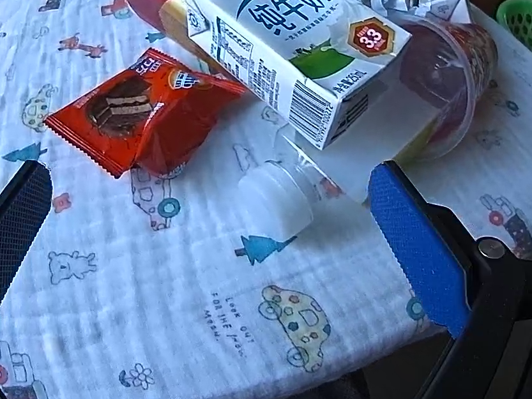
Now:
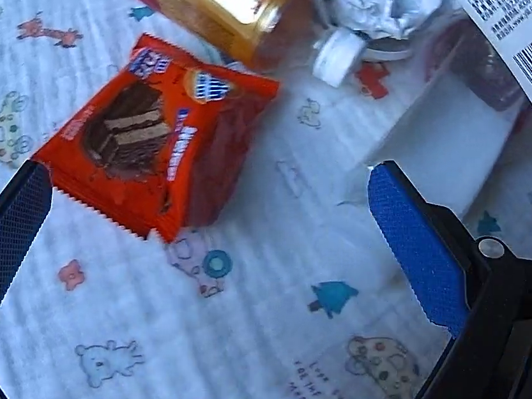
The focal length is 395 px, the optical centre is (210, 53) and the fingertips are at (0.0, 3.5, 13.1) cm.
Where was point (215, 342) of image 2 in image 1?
[152, 263]
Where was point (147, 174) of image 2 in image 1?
[128, 135]
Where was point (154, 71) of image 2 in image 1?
[148, 70]
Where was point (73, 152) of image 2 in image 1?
[79, 115]
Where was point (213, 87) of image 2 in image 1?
[187, 81]
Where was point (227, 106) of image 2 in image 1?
[191, 93]
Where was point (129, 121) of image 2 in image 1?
[123, 100]
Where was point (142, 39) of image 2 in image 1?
[148, 51]
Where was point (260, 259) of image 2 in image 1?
[203, 209]
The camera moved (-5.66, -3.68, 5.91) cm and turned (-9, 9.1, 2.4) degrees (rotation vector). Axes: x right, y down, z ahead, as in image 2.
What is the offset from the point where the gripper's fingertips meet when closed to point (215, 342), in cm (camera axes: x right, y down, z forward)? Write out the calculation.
Match in image 1: (152, 263)
Lens distortion: too large to triangulate
Estimated depth ≈ 12.8 cm
Right of the camera ≈ 0.2 cm
Down from the camera ≈ 11.7 cm
Offset = (right, down, depth) − fingertips = (0.2, 11.7, 12.8) − (0.0, 3.5, 13.1) = (0.2, 8.2, -0.3) cm
Between the fingers? no
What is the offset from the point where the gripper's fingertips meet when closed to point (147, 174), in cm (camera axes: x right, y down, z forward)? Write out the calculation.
Match in image 1: (128, 135)
Lens distortion: small
Corrected for the turn = (128, 135) rotated by (9, -9.1, -2.4) degrees = (65, 79)
Parallax in y = 79 − 174 = -95 px
Pixels from centre = 79 − 53 = 26 px
Depth = (focal length × move down − pixels from centre × move ahead) / parallax = (395 × (-3.68) − 26 × 5.91) / (-95) = (-1453.6 − 153.66) / (-95) = -1607.26 / (-95) = 16.9 cm
Right of the camera ≈ -2.8 cm
Down from the camera ≈ 5.4 cm
Offset = (right, down, depth) − fingertips = (-2.8, 5.4, 16.9) − (0.0, 3.5, 13.1) = (-2.8, 1.9, 3.8) cm
Between the fingers? no
